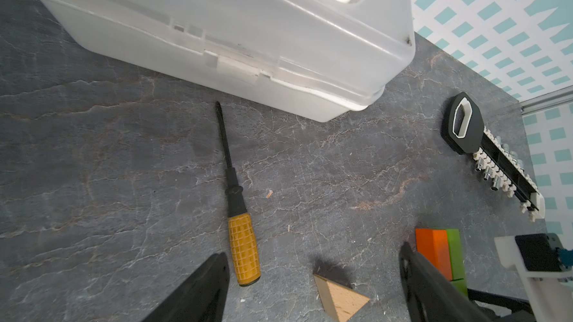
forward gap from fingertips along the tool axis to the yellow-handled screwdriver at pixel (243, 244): 6.7 cm
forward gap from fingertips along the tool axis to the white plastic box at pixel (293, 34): 10.0 cm
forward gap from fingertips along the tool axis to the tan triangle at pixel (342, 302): 6.0 cm
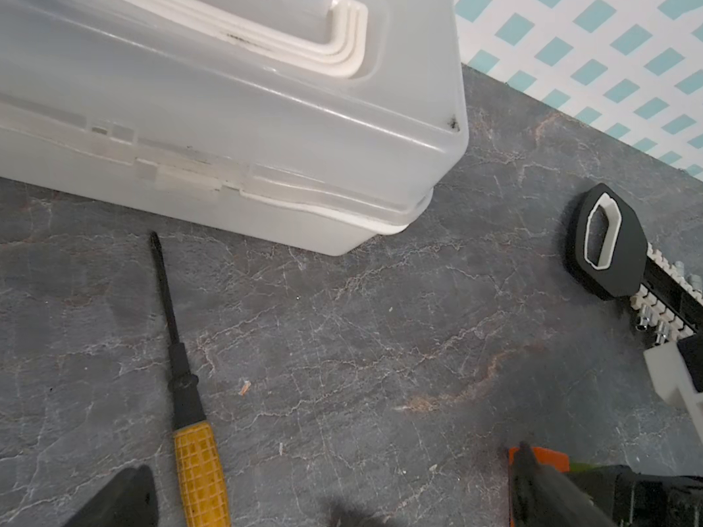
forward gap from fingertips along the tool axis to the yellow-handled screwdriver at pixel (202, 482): 8.4 cm
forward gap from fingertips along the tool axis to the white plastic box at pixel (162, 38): 11.7 cm
